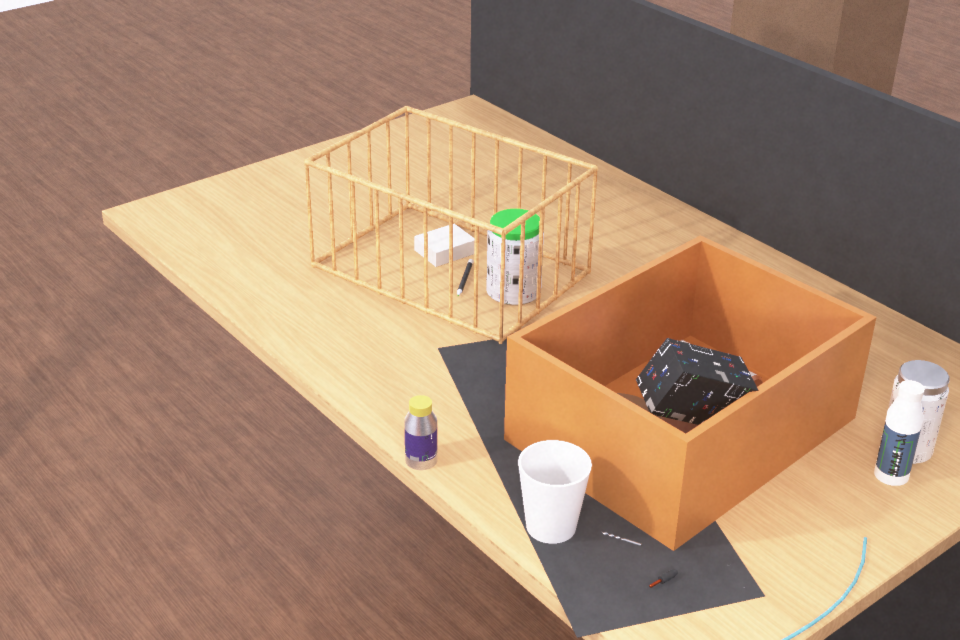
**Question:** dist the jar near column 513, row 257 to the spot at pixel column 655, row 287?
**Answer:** Around 0.25 meters

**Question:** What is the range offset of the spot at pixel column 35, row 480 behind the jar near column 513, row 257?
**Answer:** Around 0.98 meters

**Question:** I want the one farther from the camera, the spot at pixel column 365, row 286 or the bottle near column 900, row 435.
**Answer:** The spot at pixel column 365, row 286

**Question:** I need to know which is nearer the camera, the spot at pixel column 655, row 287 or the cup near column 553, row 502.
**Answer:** The cup near column 553, row 502

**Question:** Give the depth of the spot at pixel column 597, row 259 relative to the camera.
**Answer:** Around 2.23 meters

